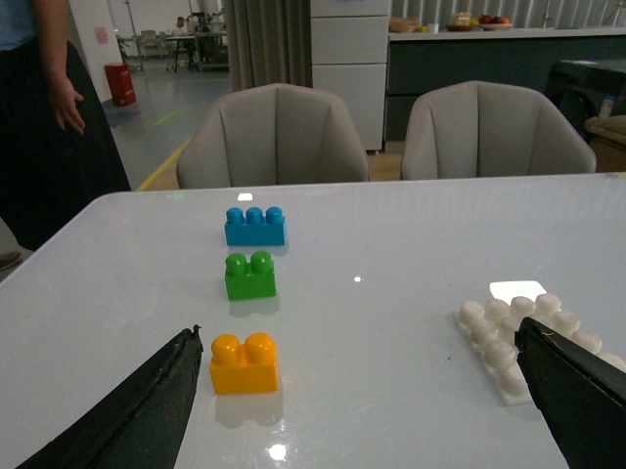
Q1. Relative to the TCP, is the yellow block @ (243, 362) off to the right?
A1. No

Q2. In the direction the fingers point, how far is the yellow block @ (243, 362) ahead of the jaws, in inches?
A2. That'd be 7.2 inches.

